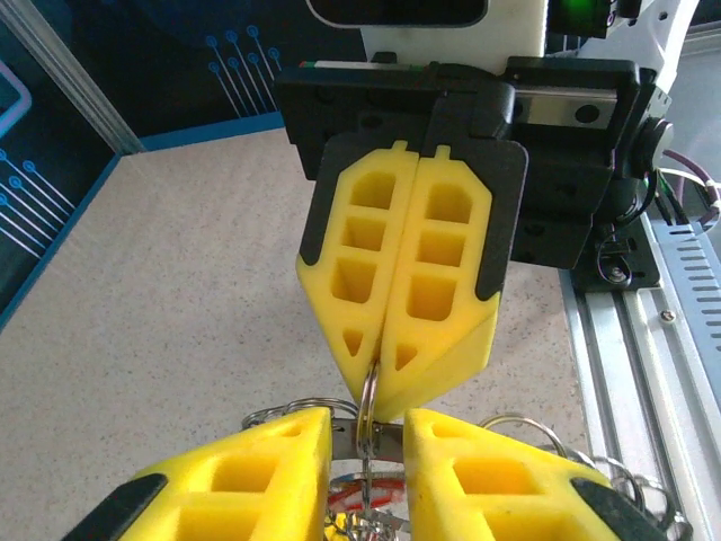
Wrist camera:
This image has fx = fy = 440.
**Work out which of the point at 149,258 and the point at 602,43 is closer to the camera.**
point at 602,43

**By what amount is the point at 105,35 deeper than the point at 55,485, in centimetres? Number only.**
27.2

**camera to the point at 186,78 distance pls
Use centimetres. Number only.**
73.8

